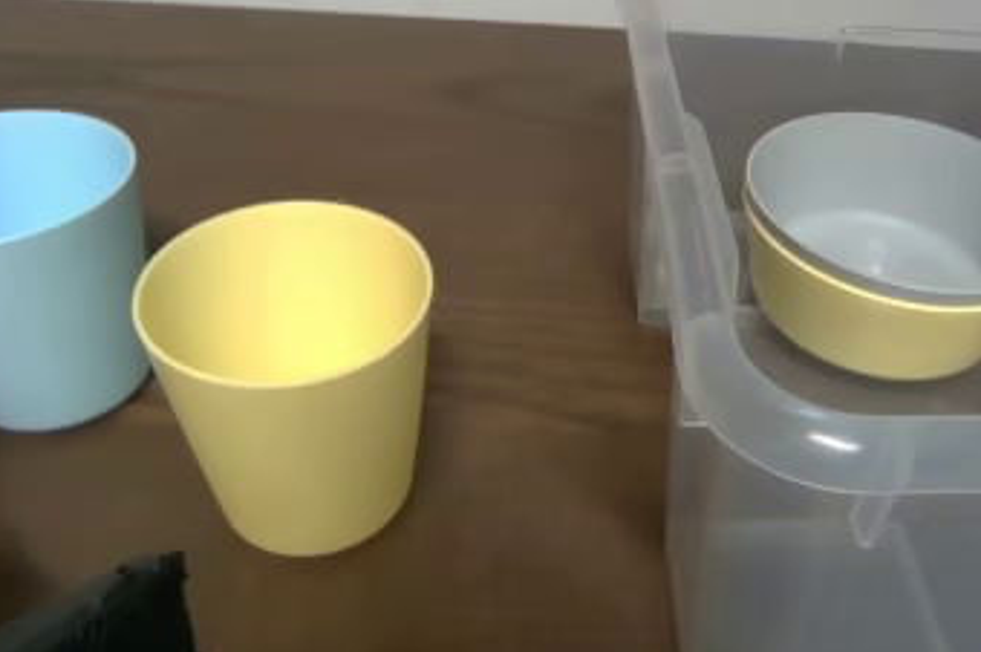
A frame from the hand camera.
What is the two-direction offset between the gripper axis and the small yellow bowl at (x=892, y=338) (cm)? You'd move 9.5 centimeters to the right and 9.5 centimeters down.
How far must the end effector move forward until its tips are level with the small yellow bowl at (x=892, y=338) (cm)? 21.2 centimeters along the approach axis.
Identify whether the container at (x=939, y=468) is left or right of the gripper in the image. Right.
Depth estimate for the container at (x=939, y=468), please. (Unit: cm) About 15.7 centimeters from the camera.
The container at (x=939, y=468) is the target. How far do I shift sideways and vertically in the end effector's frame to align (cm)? The sideways and vertical offset from the gripper's axis to the container at (x=939, y=468) is 5.4 centimeters to the right and 2.8 centimeters down.
